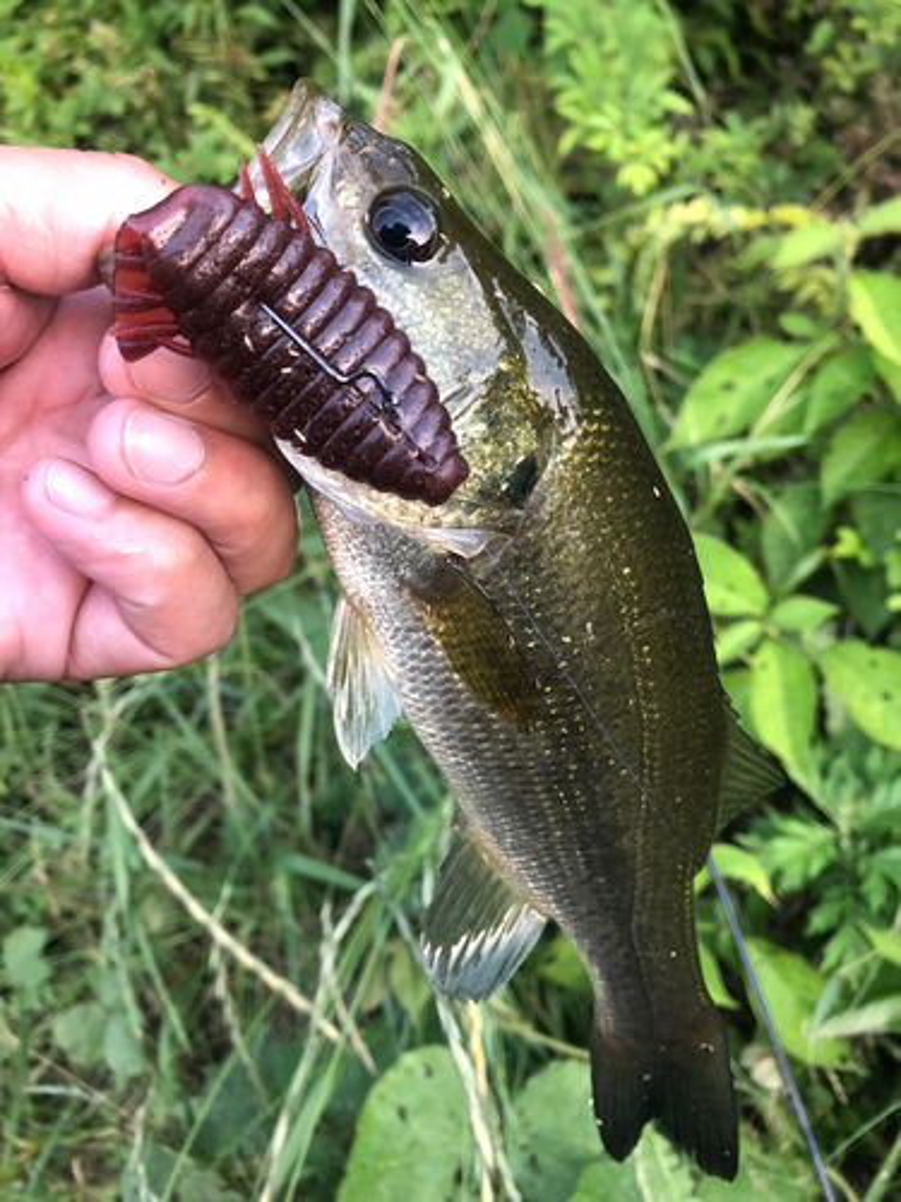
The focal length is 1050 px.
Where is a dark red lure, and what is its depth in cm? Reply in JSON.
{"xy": [284, 335], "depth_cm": 17.4}
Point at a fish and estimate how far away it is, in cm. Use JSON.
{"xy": [529, 640], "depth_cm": 20.6}
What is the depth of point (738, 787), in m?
0.243
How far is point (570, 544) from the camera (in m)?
0.201
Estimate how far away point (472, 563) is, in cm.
20.3
